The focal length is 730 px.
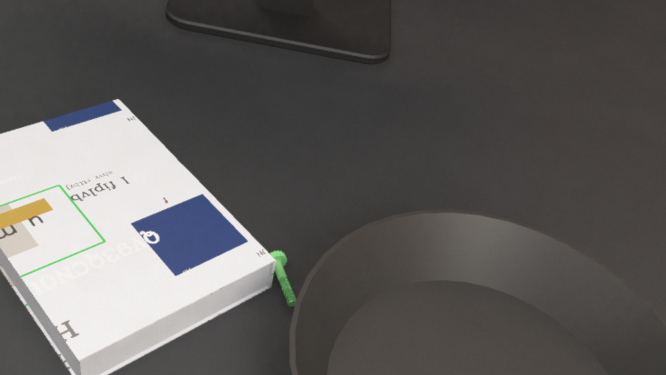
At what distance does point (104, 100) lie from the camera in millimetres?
582

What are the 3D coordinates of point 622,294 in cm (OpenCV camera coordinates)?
(18.5, 6.8, 46.4)

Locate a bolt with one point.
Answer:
[283, 277]

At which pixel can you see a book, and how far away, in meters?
(104,235), 0.441 meters

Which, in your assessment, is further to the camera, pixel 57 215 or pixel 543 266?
pixel 543 266

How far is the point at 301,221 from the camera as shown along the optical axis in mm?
519

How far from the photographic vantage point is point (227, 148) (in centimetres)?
56.5

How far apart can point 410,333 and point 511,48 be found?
1.381 ft

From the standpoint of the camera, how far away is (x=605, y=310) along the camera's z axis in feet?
1.540

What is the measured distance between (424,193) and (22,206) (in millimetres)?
289

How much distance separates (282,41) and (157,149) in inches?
8.61

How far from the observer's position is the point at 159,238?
0.447 metres

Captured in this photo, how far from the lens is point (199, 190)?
485 millimetres

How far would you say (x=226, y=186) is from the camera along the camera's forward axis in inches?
20.97

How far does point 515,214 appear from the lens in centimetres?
56.8

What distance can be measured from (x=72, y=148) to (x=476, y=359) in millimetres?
301

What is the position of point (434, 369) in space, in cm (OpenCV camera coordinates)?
(6.2, 11.0, 43.9)
